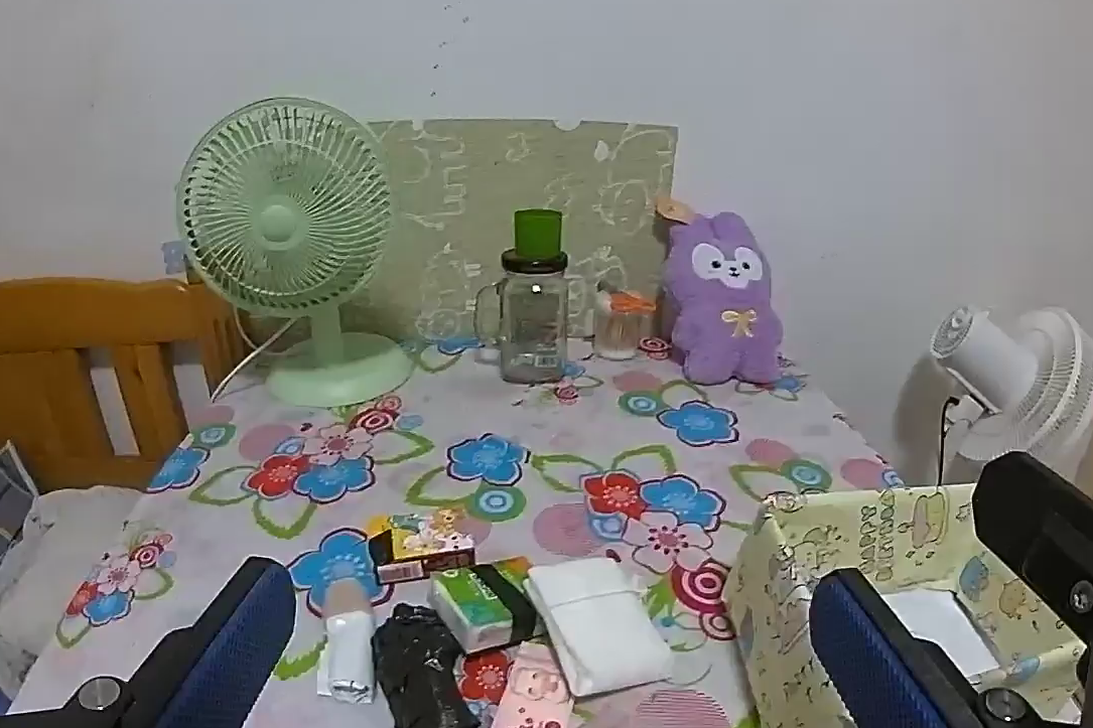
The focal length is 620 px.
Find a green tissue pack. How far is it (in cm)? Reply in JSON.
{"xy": [489, 604], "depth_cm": 34.8}
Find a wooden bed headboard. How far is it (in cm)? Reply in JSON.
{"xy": [30, 368], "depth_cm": 72.1}
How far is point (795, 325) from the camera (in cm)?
85.3
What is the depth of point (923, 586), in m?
0.370
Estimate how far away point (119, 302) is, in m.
0.702
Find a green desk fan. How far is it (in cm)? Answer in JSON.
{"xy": [287, 247], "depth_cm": 51.6}
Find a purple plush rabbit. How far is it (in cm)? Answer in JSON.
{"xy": [725, 307], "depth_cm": 69.4}
